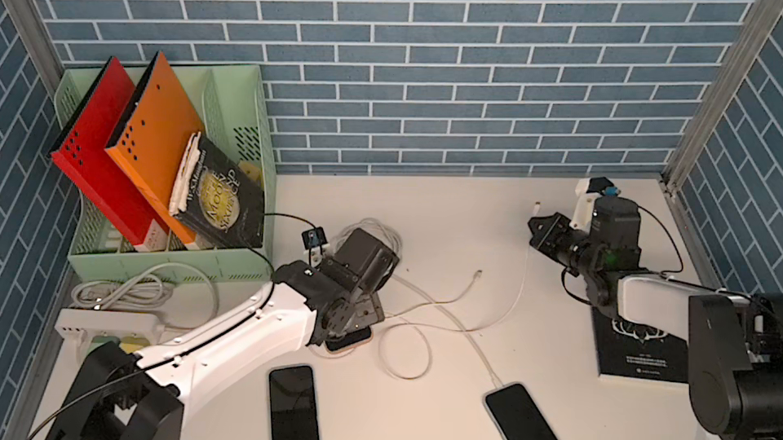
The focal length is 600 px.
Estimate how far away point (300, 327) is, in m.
0.593
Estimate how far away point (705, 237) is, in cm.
118.5
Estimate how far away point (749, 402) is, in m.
0.523
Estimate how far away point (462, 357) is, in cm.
98.3
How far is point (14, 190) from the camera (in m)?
0.964
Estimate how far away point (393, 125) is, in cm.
117.3
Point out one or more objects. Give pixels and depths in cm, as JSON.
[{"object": "black phone dark case", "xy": [516, 416], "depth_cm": 90.7}, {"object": "red folder", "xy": [82, 150], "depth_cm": 87.6}, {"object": "power strip white cord", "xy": [129, 290], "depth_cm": 100.9}, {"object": "orange folder", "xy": [152, 143], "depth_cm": 95.4}, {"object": "Moon and Sixpence book", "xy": [218, 204], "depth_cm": 99.6}]
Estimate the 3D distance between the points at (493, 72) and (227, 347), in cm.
75.9
